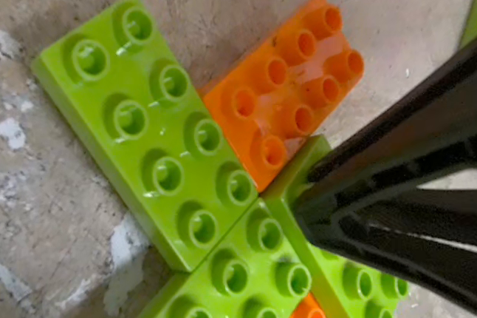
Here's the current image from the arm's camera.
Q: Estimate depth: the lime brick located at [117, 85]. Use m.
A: Roughly 0.124 meters from the viewpoint.
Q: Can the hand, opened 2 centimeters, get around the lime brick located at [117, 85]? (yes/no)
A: no
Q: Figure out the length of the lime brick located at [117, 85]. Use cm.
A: around 6.2 centimeters
